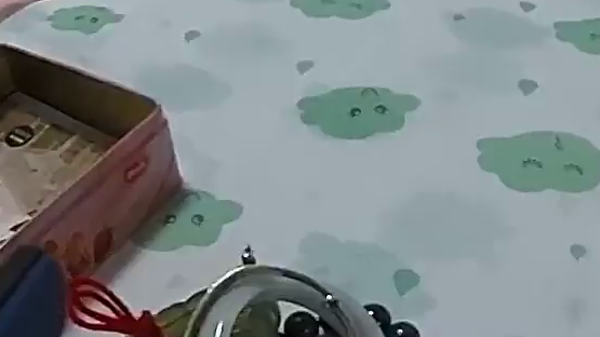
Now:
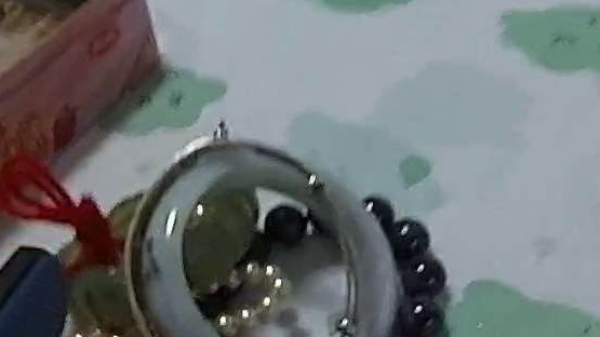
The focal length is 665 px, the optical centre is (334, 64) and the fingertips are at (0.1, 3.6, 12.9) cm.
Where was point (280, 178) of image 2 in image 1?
[301, 294]
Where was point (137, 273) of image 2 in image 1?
out of view
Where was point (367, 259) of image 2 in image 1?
out of view
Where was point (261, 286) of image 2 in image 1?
out of view
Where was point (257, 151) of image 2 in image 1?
[284, 274]
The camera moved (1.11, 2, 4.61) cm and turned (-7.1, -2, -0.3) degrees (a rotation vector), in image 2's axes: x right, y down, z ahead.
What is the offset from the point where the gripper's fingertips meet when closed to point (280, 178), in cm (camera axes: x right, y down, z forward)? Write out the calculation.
Same point in image 1: (301, 294)
Lens distortion: small
Corrected for the turn = (301, 294) rotated by (7.1, 2, 0.3) degrees = (324, 205)
Shift in x = 324 - 280 = 44 px
Pixels from centre = 324 - 334 = -10 px
Depth = (focal length × move right - pixels from centre × move ahead) / shift = (665 × 1.11 - (-10) × 4.61) / 44 = (738.15 - (-46.1)) / 44 = 784.25 / 44 = 17.8 cm
Right of the camera = (x - centre x) × depth / focal length = (280 - 334) × 17.8 / 665 = -1.4 cm
Down from the camera = (y - centre y) × depth / focal length = (178 - 64) × 17.8 / 665 = 3.1 cm
Offset = (right, down, depth) - fingertips = (-1.4, 3.1, 17.8) - (0.1, 3.6, 12.9) = (-1.5, -0.5, 4.9) cm
Between the fingers? no
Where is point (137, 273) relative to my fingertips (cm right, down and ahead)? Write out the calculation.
Same point in image 1: out of view, so can't triangulate
Depth by eye ≈ 15.2 cm
Right of the camera ≈ -4.8 cm
Down from the camera ≈ 5.1 cm
Offset = (right, down, depth) - fingertips = (-4.8, 5.1, 15.2) - (0.1, 3.6, 12.9) = (-4.9, 1.5, 2.3) cm
Between the fingers? no
